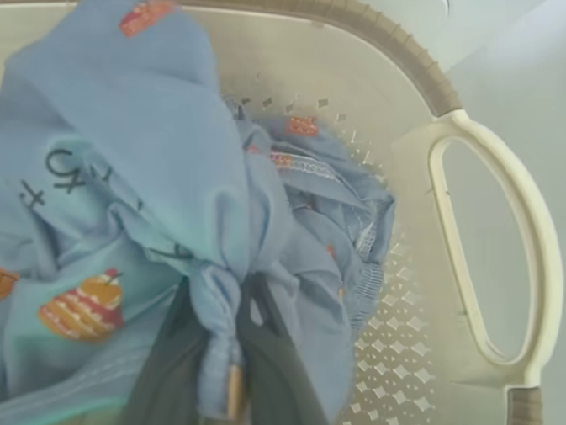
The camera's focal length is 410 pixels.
What's the depth of the smooth loop handle in this frame in inches? Answer: 7
How far away does the surface at (403, 275) sit from the point where this was shot in inches? Answer: 9
